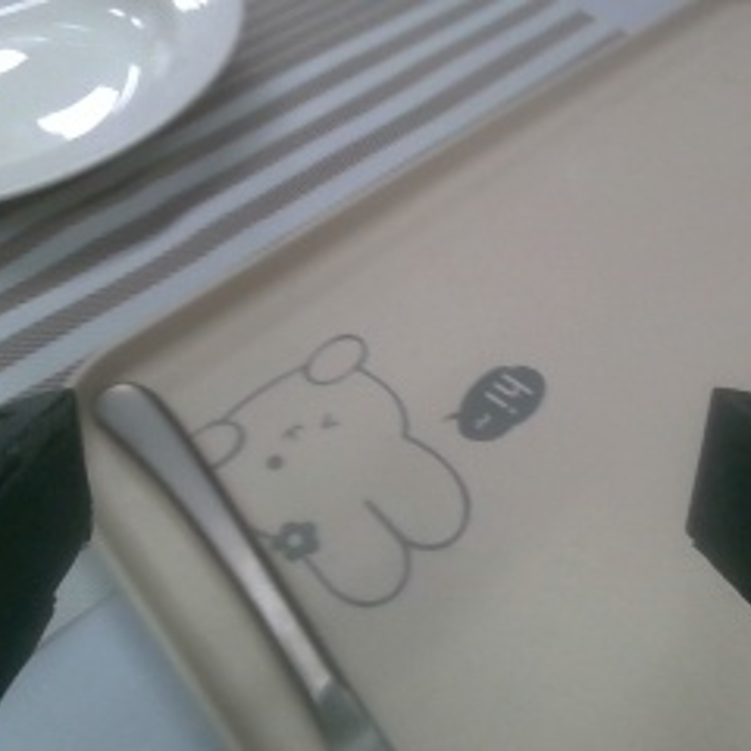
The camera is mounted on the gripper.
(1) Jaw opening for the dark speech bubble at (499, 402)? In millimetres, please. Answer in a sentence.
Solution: The dark speech bubble at (499, 402) has a width of 17 mm.
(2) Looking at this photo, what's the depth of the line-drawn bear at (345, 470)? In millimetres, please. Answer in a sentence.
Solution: The camera's distance to the line-drawn bear at (345, 470) comes out to 190 mm.
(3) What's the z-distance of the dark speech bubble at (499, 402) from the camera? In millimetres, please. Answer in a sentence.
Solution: The depth of the dark speech bubble at (499, 402) is 201 mm.
